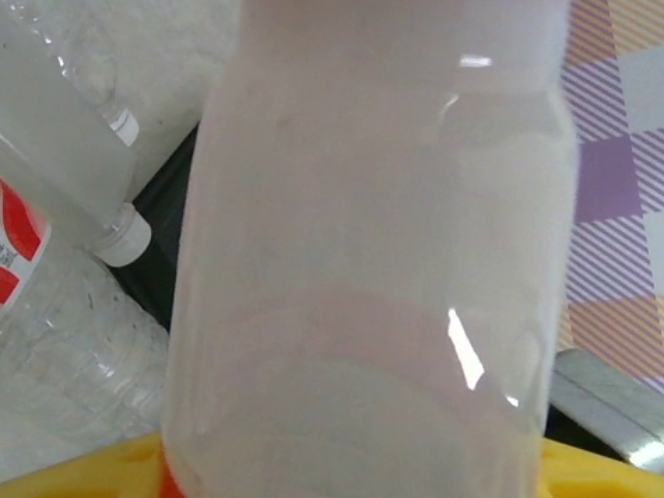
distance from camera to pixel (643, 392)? 128 millimeters.
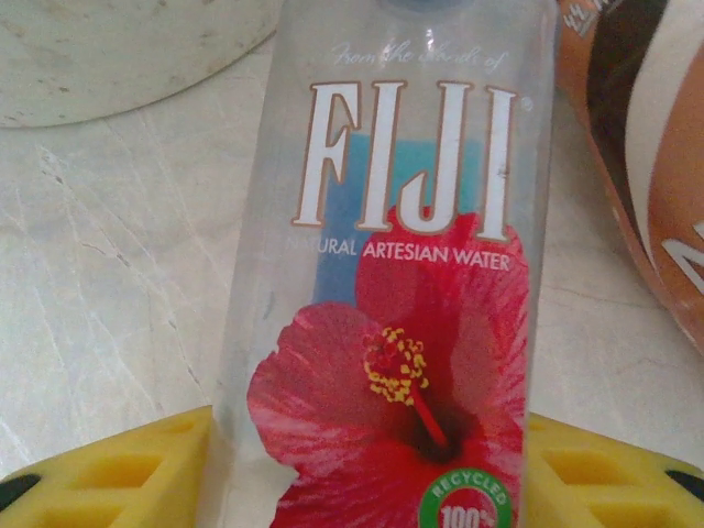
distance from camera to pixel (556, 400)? 114 millimeters.
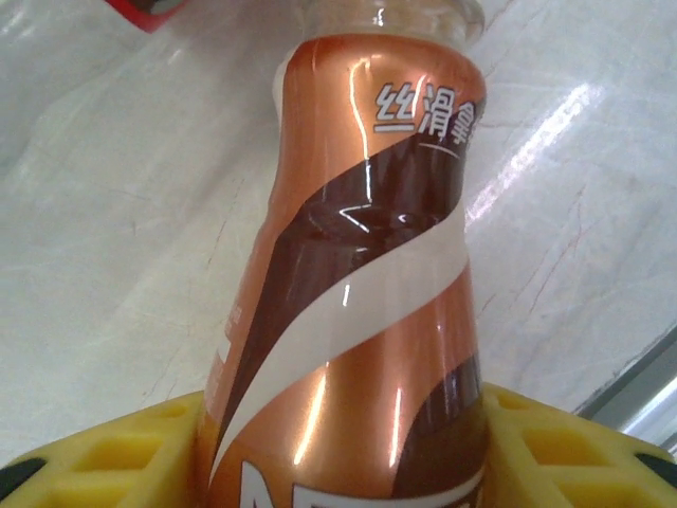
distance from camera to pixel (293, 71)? 67 millimeters.
